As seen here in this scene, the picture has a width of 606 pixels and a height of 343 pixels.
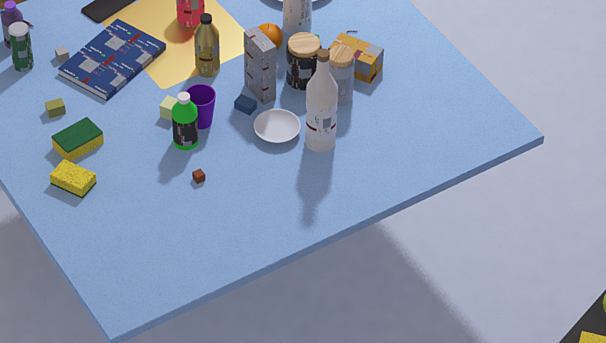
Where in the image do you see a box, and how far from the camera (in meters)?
[260,65], 4.218 meters

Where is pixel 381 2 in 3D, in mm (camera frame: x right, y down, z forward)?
(212, -455, 4578)

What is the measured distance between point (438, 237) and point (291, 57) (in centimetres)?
91.6

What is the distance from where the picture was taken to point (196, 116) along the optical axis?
4.135 meters

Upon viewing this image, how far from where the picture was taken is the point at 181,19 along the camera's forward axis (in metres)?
4.482

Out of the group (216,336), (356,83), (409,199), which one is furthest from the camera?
(216,336)

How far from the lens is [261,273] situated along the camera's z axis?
3953 mm

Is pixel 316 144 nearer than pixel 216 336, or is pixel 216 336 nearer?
pixel 316 144

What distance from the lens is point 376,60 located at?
433.4 centimetres

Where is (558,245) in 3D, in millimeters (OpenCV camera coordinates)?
(738, 214, 4916)

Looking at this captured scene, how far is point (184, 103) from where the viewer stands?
4099mm

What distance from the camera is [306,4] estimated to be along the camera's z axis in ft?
14.461

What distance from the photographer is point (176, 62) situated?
14.455 ft

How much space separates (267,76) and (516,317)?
105.9cm

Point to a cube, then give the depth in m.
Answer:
[199, 176], 4.105 m

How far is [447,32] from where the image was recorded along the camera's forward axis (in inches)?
217.50

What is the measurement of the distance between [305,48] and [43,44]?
27.93 inches

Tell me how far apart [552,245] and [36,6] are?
5.308ft

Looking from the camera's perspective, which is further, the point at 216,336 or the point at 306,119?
the point at 216,336
